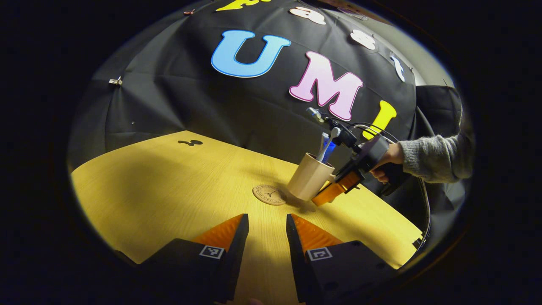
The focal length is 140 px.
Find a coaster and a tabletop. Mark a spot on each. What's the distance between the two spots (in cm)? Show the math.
Coaster: at (269, 194), depth ≈ 33.3 cm
Tabletop: at (169, 186), depth ≈ 21.4 cm
Difference across the image ≈ 20.9 cm
Depth difference = 33.3 − 21.4 = 11.9 cm
Straight-line distance = √(difference across the image² + depth difference²) = √(20.9² + 11.9²) = 24.1 cm
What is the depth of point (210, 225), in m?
0.176
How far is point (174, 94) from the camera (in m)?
0.433
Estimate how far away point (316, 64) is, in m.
0.453
